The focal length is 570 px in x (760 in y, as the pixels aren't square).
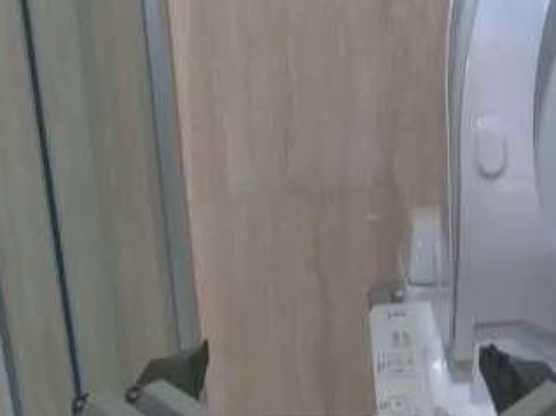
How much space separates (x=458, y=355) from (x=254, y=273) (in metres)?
0.44

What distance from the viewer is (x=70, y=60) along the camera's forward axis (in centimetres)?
92.2

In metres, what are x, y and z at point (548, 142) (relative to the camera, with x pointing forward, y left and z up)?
(0.657, -0.325, 0.060)

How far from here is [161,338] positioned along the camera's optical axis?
1.02 meters

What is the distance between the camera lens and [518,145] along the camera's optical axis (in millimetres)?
586

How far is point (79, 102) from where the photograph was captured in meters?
0.94

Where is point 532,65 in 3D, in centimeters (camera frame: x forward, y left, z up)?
(58.6, -27.4, 11.6)

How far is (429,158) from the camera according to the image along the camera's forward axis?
951 millimetres

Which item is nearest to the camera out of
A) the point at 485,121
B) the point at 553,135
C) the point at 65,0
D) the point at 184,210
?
the point at 485,121

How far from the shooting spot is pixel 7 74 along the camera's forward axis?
98.4 cm

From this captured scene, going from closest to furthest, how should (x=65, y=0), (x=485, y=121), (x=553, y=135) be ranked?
(x=485, y=121) → (x=553, y=135) → (x=65, y=0)

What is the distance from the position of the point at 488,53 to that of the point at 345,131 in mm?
387

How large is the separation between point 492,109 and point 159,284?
0.63 meters

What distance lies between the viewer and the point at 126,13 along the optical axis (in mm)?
924

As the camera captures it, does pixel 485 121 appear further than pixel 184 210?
No

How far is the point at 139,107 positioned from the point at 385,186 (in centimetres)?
42.7

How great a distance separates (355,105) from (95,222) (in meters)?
0.46

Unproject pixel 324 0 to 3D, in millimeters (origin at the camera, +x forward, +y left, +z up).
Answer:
(925, -76, 258)

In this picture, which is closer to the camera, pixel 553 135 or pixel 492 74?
pixel 492 74

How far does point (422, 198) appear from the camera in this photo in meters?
0.97

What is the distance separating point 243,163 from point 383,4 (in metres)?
0.31

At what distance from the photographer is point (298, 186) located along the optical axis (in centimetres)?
98.7
